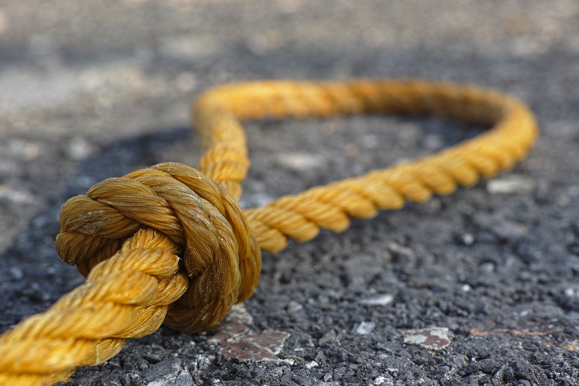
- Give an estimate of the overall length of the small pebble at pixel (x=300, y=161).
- around 22mm
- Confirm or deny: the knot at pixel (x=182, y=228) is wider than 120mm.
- No.
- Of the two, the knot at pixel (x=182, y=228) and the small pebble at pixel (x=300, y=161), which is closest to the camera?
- Looks like the knot.
